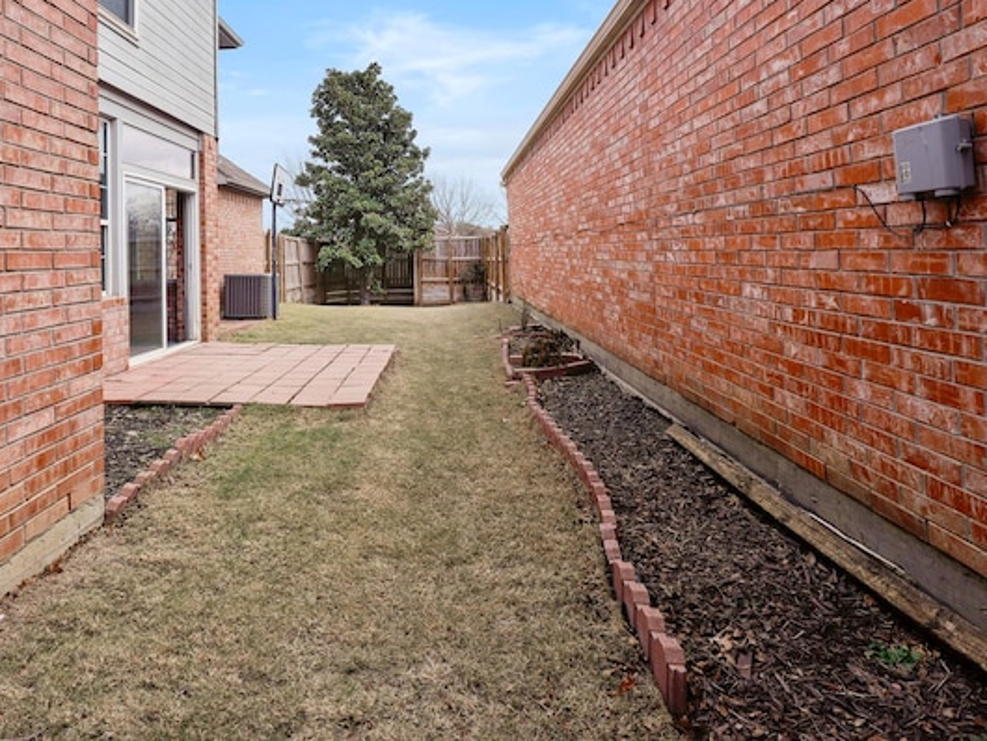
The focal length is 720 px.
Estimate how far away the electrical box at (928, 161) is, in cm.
208.2
